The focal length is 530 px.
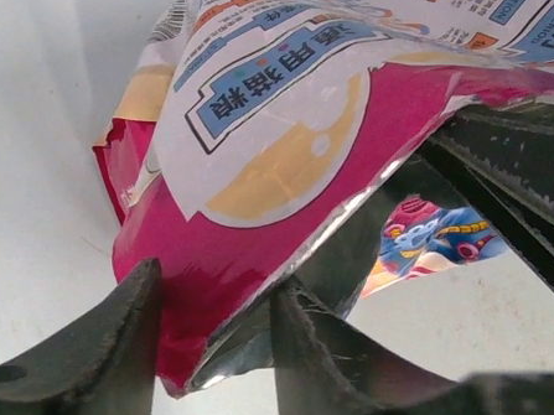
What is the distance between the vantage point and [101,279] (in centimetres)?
38.2

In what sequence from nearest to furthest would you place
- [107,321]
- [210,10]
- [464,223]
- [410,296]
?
[107,321]
[210,10]
[464,223]
[410,296]

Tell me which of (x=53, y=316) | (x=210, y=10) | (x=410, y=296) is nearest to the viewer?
(x=210, y=10)

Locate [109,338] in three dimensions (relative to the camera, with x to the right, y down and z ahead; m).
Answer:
(-0.029, 0.023, 0.089)

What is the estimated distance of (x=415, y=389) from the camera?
0.069 metres

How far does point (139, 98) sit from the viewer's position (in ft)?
0.854

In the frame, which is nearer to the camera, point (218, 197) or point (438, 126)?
point (438, 126)

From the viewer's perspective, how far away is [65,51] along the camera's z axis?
384 millimetres

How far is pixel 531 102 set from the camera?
0.432 feet

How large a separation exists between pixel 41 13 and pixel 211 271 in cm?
33.3

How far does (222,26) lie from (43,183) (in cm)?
23.9

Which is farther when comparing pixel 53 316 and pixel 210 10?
pixel 53 316

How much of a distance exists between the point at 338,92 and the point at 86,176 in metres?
0.286

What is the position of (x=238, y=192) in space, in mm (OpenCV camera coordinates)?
(-11, -4, 146)

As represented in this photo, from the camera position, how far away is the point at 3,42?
14.77 inches

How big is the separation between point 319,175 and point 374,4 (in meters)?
0.189

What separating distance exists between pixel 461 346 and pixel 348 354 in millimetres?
385

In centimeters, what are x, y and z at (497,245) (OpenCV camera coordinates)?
(12.3, 2.2, 31.1)

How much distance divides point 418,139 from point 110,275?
0.308 metres

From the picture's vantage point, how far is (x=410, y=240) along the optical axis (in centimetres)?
29.6

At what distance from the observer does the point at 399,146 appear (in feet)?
0.412

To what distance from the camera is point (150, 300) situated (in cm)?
11.8

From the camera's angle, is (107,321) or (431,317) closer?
(107,321)
